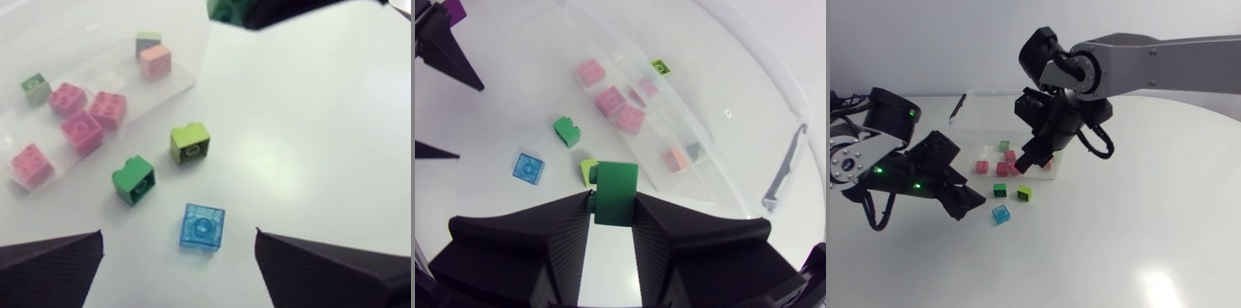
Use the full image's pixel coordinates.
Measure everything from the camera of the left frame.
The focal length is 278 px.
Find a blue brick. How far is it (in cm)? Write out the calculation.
Location: (202, 227)
Edges: (198, 250), (205, 205)
Span in pixels = sqrt((205 - 198)**2 + (250 - 205)**2) = 46 px
True span ~ 3.7 cm
Distance = focal length * true span / span in pixels = 278 * 3.7 / 46 = 22.4 cm
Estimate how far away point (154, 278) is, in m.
0.21
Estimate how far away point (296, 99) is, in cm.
31.5
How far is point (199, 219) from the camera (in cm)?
21.8
